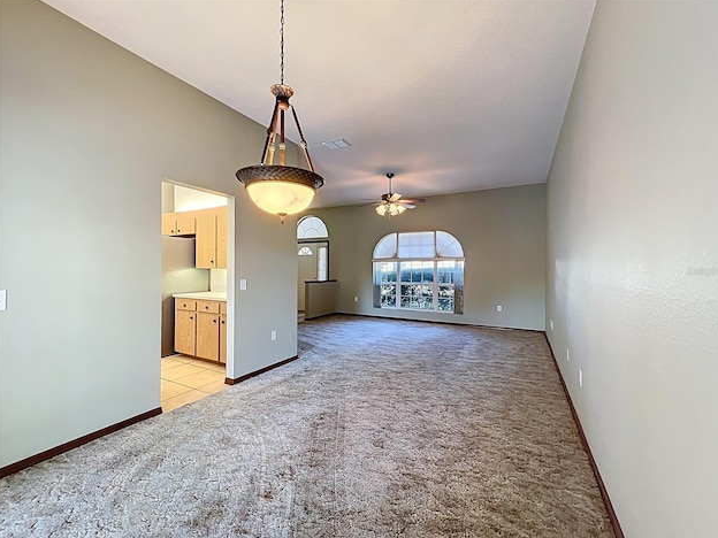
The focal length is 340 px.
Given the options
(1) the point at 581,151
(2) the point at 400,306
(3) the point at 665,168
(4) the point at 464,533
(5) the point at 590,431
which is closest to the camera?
(3) the point at 665,168

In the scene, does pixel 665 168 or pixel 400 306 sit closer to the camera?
pixel 665 168

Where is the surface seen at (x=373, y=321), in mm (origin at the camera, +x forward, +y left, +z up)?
(8058, -346, -1249)

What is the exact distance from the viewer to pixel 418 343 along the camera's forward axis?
18.9ft

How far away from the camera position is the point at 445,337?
624 cm

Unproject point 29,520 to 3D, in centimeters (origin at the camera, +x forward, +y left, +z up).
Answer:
(173, 167, -128)

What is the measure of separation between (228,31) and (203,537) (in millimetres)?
3091

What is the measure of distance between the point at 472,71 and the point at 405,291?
5.95m

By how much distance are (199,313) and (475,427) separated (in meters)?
3.64

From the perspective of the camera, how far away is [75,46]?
95.6 inches

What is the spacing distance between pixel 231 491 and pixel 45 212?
2.18 meters

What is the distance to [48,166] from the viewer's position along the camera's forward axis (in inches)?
90.9

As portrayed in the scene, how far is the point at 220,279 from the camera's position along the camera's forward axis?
539cm

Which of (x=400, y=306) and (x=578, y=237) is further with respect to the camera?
(x=400, y=306)

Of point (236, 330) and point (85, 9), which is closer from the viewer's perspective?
point (85, 9)

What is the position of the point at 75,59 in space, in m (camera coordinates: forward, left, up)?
(2.43, 2.00, 1.48)

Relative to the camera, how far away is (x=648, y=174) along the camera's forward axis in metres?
1.28

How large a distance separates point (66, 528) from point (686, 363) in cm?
270

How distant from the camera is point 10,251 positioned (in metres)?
2.14

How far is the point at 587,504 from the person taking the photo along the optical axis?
1.82 m

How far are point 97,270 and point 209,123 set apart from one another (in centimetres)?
177

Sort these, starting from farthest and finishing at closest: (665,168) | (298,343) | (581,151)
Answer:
(298,343), (581,151), (665,168)

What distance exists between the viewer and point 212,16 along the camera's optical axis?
230 cm
